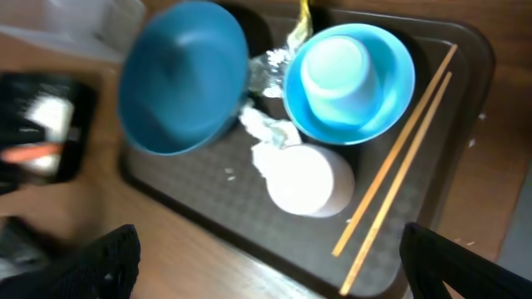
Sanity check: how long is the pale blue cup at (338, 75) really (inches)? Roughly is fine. 3 in
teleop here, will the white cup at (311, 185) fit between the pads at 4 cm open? nope
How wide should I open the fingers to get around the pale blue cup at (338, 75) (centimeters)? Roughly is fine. 6 cm
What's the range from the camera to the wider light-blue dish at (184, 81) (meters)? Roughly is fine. 0.39 m
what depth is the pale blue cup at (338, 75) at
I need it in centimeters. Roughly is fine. 21 cm
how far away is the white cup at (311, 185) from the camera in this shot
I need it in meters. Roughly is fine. 0.21 m
